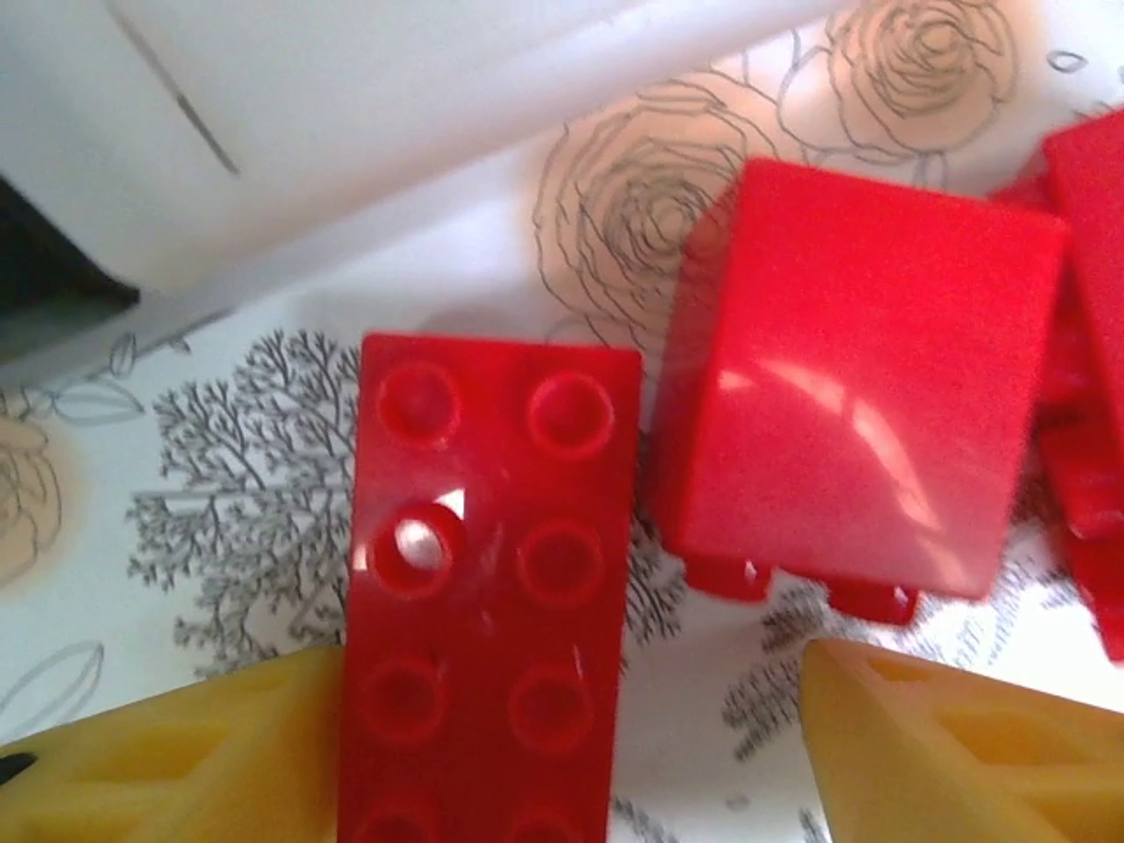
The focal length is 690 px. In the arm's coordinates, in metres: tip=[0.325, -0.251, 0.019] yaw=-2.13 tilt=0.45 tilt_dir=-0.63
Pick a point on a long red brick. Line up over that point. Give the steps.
Long red brick: at (490, 582)
Where the gripper would land: (581, 672)
Offset right in the image ≈ -0.010 m
Offset up in the image ≈ 0.017 m
Image right, in the arm's axes = (cos(yaw), sin(yaw)) = (cos(-2.13), sin(-2.13)) = (-0.531, -0.848)
Image up, in the arm's axes = (-sin(yaw), cos(yaw)) = (0.848, -0.531)
Move = offset right * image right + offset up * image up = -0.010 * (-0.531, -0.848) + 0.017 * (0.848, -0.531) = (0.020, -0.001) m
Target = tip + move = (0.325, -0.251) + (0.020, -0.001) = (0.345, -0.252) m
Distance to move = sqrt(0.020^2 + (-0.001)^2) = 0.02002 m
Lined up to begin with (within 0.02 m)? 0.02002 >= 0.02, so no
